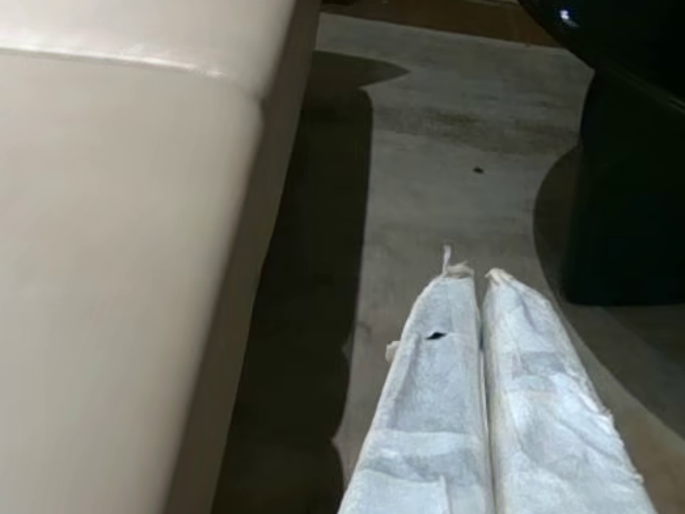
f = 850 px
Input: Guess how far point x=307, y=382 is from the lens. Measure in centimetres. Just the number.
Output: 105.9
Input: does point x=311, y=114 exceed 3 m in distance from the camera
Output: No
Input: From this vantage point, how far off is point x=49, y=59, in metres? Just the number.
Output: 0.707
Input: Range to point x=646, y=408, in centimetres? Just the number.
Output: 107.0
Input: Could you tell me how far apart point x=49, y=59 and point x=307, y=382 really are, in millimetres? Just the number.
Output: 505
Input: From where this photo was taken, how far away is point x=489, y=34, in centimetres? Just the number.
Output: 202.1
